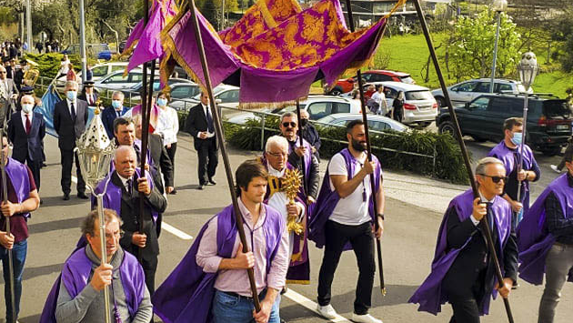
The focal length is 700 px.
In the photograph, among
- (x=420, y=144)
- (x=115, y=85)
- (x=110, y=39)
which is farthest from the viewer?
(x=110, y=39)

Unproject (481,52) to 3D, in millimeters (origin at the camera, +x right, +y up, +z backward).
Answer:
(9253, 5186, -33628)

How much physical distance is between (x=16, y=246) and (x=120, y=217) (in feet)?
3.53

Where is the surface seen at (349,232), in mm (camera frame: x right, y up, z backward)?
(635, -714, -7079)

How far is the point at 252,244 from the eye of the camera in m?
5.16

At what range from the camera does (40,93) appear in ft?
88.8

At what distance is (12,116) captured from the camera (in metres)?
11.0

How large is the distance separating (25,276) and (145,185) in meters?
2.85

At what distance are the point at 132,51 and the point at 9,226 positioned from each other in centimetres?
249

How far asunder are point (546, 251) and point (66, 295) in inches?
181

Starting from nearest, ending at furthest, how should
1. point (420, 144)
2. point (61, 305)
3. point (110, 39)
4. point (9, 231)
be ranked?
point (61, 305), point (9, 231), point (420, 144), point (110, 39)

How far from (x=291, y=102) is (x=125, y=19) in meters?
55.6

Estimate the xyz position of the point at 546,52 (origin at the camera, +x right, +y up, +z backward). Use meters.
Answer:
(18.15, 7.64, -49.73)

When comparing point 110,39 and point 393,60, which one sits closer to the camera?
point 393,60

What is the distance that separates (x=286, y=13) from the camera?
8132 millimetres

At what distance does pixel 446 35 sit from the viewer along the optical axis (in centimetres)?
4618

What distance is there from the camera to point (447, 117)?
71.4ft

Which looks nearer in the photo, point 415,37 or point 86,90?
point 86,90

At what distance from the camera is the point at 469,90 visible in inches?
1086

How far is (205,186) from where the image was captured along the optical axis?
1308 cm

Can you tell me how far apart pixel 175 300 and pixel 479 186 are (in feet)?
8.69

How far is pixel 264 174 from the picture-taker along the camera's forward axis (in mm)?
5115

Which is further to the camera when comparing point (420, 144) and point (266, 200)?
point (420, 144)
